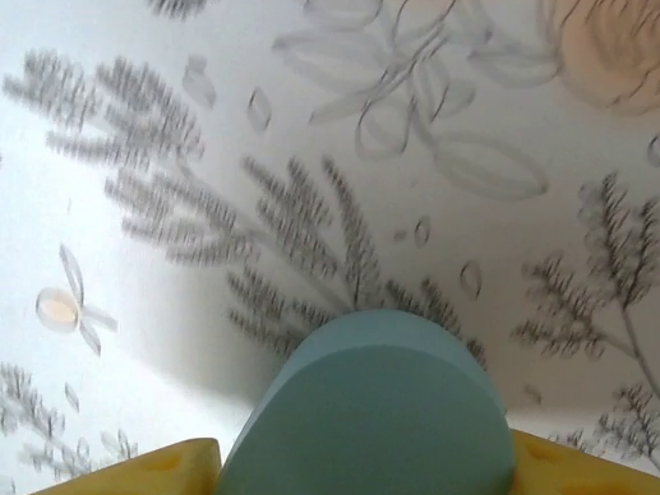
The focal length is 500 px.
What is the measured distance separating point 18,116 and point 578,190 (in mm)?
97

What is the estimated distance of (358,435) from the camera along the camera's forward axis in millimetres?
75

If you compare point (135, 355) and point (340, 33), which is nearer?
point (340, 33)

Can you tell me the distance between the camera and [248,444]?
76 mm

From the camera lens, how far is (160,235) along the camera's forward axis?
0.093 meters

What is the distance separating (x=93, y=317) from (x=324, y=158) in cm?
5.7

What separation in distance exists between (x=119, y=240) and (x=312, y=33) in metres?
0.051

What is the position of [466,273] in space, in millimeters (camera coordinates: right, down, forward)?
(25, 5, 91)

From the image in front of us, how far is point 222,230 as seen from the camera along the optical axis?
9.2 centimetres

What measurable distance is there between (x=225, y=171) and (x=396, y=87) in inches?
1.27

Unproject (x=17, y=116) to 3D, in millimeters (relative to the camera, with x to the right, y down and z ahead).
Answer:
(-54, -22, 87)

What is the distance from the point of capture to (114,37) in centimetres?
8.1

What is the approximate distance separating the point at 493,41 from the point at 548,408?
0.235 ft

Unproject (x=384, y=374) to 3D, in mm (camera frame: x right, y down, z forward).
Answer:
(8, 19, 74)

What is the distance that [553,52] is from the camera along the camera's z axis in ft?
0.252

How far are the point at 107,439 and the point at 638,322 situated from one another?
0.114 meters

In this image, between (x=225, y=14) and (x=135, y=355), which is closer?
(x=225, y=14)

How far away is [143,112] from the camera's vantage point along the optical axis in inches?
3.35

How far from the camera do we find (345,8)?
77mm

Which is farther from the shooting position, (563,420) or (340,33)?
(563,420)

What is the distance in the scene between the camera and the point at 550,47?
0.077 meters
